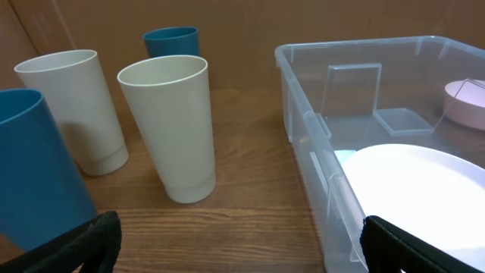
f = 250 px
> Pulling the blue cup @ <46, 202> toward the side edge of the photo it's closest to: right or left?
Left
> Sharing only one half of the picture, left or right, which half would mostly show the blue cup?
Left
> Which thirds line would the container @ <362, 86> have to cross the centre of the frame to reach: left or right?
Left
